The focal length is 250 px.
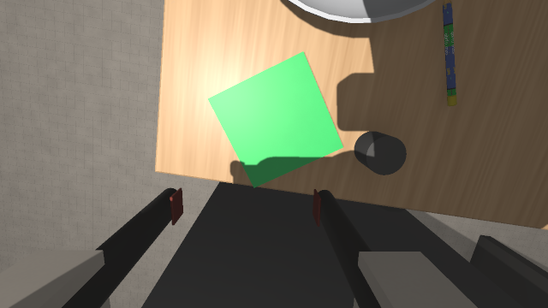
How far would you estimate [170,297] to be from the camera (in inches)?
12.58

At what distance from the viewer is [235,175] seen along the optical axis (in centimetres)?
25.4

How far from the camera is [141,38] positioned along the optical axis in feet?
3.15

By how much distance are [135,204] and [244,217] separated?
0.79 meters

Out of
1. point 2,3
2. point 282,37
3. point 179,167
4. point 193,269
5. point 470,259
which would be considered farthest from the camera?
point 470,259

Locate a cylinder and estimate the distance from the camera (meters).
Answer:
(380, 152), 0.215 meters

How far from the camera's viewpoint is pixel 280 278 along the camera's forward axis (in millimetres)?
385

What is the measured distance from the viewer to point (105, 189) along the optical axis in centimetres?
109.6

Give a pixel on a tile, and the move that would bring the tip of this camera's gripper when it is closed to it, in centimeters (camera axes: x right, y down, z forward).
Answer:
(276, 121), offset (1.8, -5.9, 9.3)

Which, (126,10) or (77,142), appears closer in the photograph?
(126,10)

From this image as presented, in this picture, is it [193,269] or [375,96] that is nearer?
[375,96]

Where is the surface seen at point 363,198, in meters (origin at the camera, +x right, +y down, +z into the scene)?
(0.094, 0.047, 0.260)

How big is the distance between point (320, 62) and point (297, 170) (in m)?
0.11

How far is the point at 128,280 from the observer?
1.20 meters

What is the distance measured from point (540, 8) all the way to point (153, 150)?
113.3 centimetres

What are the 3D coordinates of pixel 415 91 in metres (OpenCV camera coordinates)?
(0.136, -0.060, 0.236)

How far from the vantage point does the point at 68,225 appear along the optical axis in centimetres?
113.3

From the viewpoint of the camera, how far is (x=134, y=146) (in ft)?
3.46

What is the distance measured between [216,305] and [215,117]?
0.24m

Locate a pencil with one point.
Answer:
[449,53]
